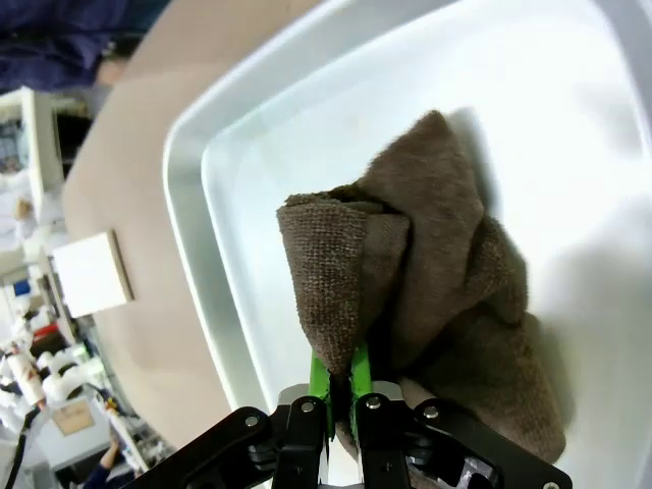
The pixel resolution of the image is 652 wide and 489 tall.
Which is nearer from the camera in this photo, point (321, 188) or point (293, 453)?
point (293, 453)

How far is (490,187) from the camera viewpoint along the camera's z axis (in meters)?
0.129

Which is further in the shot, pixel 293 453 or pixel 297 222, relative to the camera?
pixel 297 222

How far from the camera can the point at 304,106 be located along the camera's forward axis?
186mm

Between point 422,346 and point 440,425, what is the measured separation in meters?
0.048

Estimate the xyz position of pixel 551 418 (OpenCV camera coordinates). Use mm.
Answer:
(92, 64, 118)

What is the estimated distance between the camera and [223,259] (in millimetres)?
266

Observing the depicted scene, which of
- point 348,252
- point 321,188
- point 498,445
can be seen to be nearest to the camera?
point 498,445

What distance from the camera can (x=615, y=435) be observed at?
0.105m

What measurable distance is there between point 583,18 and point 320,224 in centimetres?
11.3

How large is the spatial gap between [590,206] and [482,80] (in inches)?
2.33

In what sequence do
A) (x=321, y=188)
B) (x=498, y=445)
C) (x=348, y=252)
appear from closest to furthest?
(x=498, y=445)
(x=348, y=252)
(x=321, y=188)

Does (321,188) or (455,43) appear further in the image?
(321,188)

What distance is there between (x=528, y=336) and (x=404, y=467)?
0.083m

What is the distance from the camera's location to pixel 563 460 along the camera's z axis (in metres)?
0.128

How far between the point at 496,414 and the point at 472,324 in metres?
0.039

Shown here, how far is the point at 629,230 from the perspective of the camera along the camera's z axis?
0.092 meters

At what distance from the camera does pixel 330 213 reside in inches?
4.42

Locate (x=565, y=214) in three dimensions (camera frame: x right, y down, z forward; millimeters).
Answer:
(85, -14, 109)

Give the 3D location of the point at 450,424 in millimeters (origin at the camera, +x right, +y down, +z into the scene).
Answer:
(34, 44, 87)

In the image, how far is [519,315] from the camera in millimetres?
128

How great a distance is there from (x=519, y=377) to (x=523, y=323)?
21 mm

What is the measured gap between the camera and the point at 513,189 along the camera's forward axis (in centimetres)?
12.2
